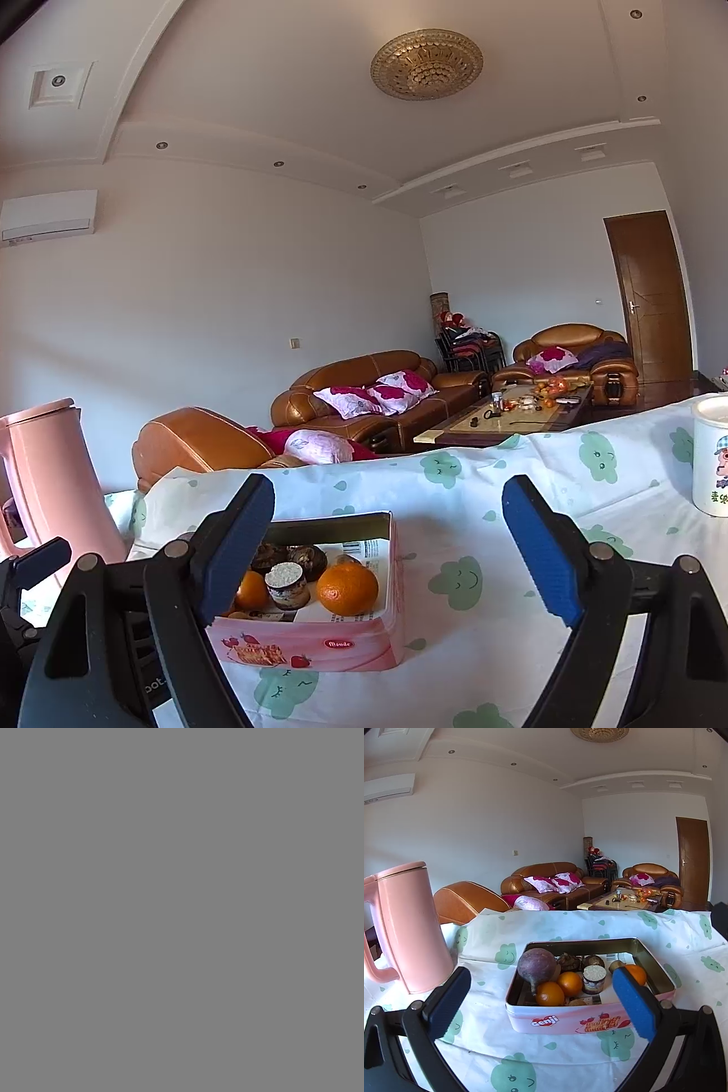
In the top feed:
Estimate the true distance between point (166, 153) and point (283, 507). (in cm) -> 310.3 centimetres
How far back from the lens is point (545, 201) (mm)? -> 3705 millimetres
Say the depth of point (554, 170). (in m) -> 3.341 metres
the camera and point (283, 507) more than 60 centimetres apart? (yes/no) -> no
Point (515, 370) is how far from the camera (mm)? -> 3391 millimetres
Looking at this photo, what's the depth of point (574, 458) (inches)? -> 12.2 inches
